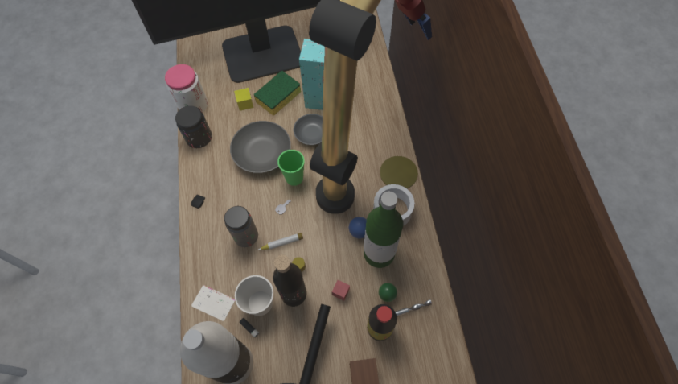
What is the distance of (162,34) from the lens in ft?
4.14

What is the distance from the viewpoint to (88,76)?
2.35 m

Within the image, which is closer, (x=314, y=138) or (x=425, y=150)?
(x=314, y=138)

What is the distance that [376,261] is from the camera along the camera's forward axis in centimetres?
110.1

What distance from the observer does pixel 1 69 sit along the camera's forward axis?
7.786 ft

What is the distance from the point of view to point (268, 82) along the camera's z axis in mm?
1346

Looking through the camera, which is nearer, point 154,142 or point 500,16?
point 500,16

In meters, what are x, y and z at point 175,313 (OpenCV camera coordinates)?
(-0.619, 0.460, 1.834)

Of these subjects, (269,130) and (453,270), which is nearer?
(269,130)

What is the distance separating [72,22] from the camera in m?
2.51

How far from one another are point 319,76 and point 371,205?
0.35m

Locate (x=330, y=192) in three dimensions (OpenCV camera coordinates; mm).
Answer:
(-19, 0, 1141)

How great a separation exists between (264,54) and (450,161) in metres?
0.63

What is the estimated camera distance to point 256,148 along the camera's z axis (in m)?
1.29

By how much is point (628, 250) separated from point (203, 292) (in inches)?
65.76

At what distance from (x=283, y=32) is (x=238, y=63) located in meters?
0.17

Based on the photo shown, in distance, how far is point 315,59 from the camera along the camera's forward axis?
46.12 inches
